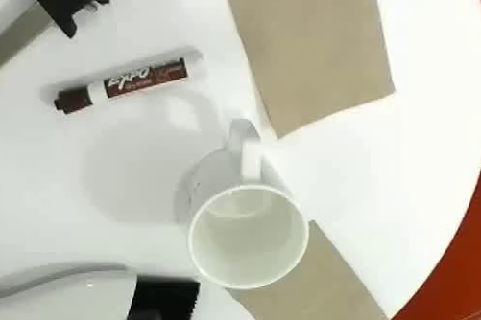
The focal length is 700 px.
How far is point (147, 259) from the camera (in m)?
0.655
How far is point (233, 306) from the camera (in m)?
0.705
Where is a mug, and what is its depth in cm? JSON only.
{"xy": [248, 238], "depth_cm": 61.6}
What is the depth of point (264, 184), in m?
0.527
